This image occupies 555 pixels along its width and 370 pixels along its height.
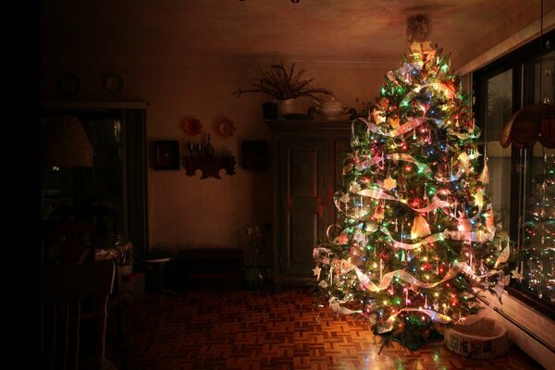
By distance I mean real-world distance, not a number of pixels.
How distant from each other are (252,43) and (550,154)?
2.81m

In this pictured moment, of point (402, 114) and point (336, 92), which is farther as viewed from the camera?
point (336, 92)

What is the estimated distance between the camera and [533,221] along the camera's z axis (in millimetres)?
2900

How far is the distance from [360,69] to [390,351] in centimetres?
317

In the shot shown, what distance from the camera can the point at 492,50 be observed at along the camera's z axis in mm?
3361

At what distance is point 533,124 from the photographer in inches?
84.2

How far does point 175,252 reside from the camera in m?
4.61

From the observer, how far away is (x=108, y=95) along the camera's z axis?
4.50 meters

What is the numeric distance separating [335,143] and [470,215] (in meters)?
1.72

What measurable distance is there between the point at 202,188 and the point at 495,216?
311cm

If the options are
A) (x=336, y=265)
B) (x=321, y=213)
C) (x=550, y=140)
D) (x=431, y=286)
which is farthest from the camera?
(x=321, y=213)

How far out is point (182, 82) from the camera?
4547mm

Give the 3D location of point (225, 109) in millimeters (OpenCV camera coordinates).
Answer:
(-628, -905, 4574)

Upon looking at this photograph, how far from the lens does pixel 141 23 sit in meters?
3.39

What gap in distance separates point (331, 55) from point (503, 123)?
1927 mm

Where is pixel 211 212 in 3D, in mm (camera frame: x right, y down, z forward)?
(-805, 332, 4637)

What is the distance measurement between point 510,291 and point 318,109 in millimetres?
2496

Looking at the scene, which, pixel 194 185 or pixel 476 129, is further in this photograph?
pixel 194 185

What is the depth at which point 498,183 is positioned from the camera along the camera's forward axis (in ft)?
11.6

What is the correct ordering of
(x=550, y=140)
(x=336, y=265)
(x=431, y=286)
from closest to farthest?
1. (x=550, y=140)
2. (x=431, y=286)
3. (x=336, y=265)

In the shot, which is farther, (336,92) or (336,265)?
(336,92)

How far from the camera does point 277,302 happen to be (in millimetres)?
3889

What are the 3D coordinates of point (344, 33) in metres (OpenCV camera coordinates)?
(0.64, -1.44, 3.62)
